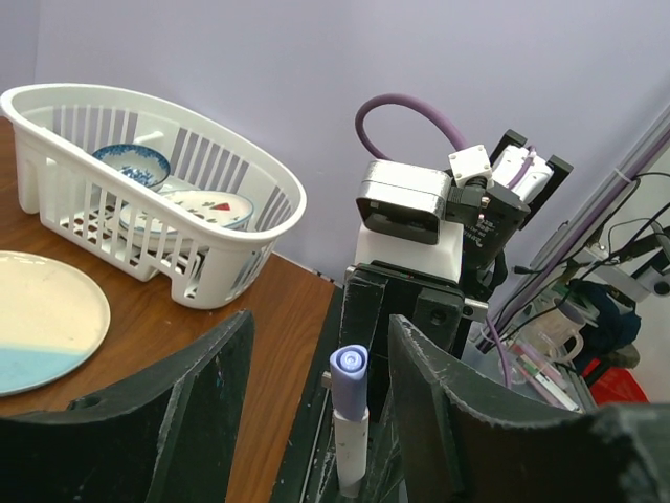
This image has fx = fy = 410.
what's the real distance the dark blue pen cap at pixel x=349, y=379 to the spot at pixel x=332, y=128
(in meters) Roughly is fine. 0.66 meters
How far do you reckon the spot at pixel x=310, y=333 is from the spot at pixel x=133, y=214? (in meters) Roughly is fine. 0.32 meters
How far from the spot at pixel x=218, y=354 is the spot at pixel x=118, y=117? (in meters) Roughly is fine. 0.74 meters
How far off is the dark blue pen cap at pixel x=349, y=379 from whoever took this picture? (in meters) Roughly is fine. 0.13 meters
